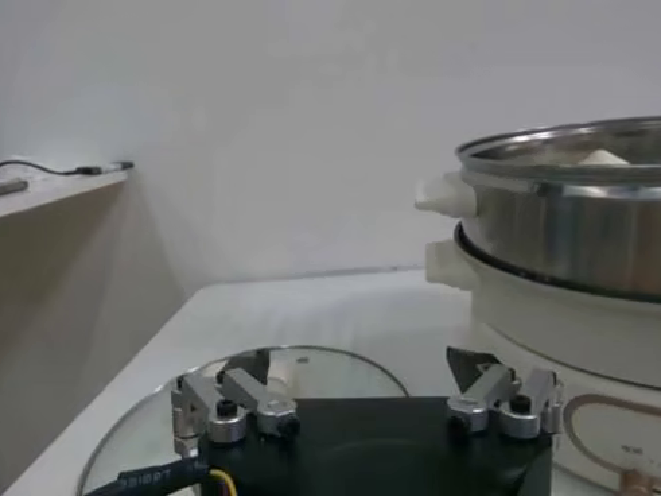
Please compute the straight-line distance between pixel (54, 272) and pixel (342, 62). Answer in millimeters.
616 mm
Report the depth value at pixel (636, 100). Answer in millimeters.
617 mm
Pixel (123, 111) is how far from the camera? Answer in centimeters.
69.5 cm
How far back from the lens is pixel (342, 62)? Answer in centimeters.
64.1 cm
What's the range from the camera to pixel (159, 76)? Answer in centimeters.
67.4 cm
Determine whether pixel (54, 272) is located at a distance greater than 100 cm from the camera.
no
